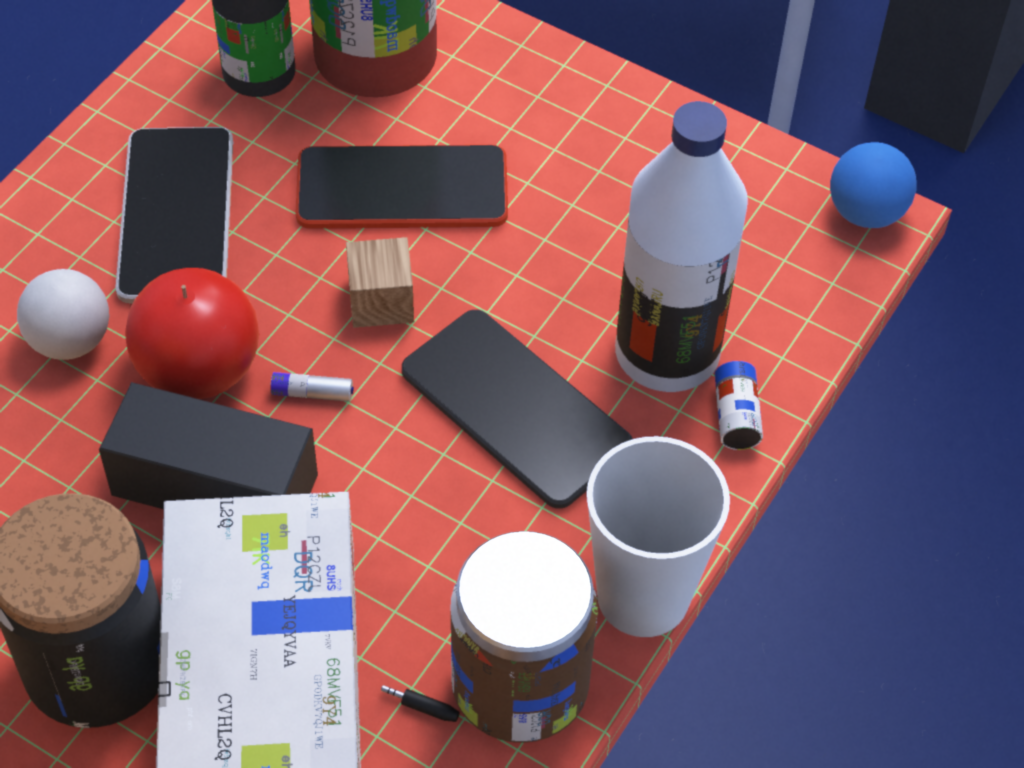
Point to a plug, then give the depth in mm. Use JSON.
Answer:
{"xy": [425, 704], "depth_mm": 1133}

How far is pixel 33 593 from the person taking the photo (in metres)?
1.04

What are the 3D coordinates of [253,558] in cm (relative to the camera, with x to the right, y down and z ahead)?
(-14.4, 9.8, 112.1)

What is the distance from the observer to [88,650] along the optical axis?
1052 mm

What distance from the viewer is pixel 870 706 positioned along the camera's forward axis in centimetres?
212.4

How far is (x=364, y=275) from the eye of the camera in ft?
4.16

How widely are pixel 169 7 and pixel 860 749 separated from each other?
134.8 centimetres

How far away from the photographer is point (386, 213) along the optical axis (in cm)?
133.7

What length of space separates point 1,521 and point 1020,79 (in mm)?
1805

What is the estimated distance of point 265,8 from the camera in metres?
1.34

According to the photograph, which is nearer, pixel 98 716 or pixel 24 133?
pixel 98 716

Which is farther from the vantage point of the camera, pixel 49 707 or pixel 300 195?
pixel 300 195

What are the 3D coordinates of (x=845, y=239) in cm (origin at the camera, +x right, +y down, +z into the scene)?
(22.3, -9.7, 134.3)

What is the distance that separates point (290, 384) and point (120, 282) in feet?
0.47

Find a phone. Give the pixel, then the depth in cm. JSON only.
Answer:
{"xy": [174, 205], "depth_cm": 133.8}

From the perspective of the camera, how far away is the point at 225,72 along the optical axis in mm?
1401

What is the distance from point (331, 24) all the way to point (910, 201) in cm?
40.6

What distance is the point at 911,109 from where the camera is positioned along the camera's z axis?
2558 millimetres

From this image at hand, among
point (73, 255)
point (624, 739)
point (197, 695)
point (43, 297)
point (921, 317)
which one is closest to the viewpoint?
point (197, 695)
